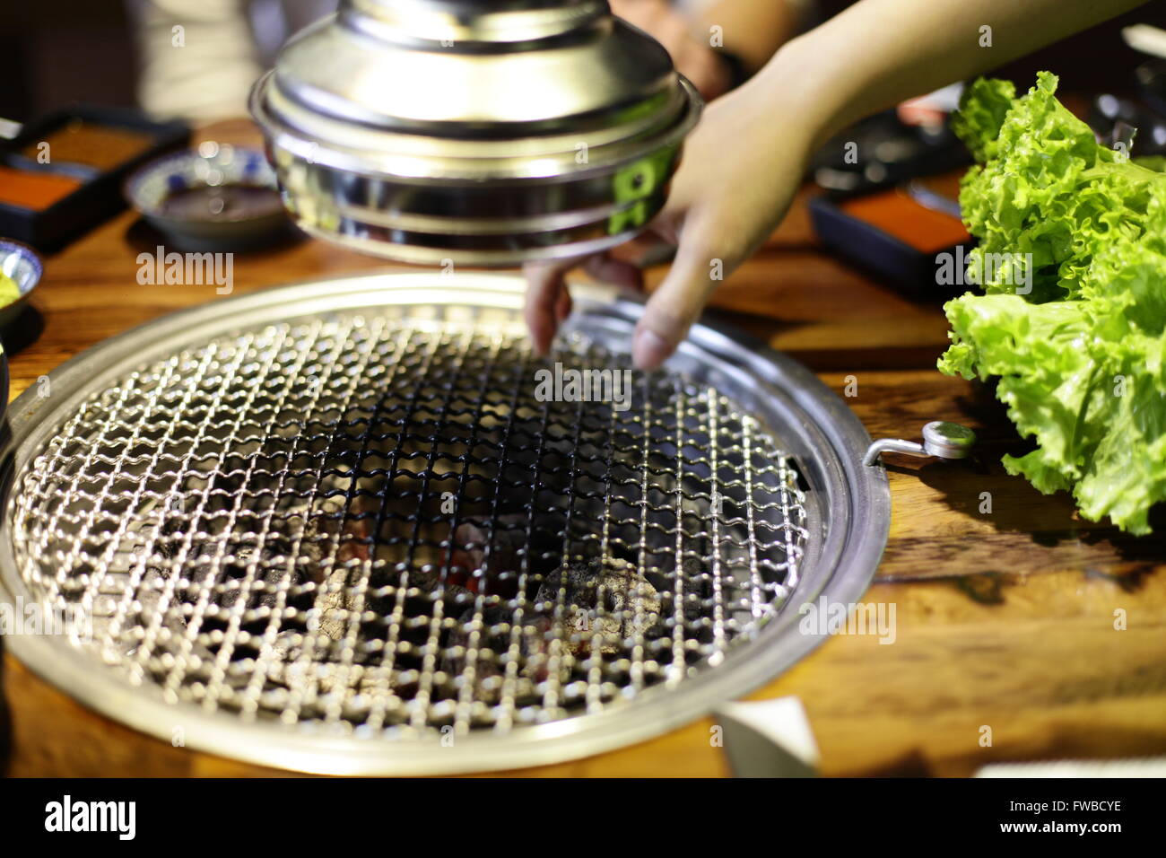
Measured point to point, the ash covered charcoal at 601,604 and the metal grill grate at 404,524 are 4.4in apart.
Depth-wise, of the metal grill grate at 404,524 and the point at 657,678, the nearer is the point at 657,678.
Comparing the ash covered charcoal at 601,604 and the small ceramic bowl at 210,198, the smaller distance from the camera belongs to the ash covered charcoal.
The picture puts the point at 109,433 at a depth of 24.6in.
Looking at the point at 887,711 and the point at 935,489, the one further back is the point at 935,489.
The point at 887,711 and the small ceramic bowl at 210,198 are 19.1in apart.
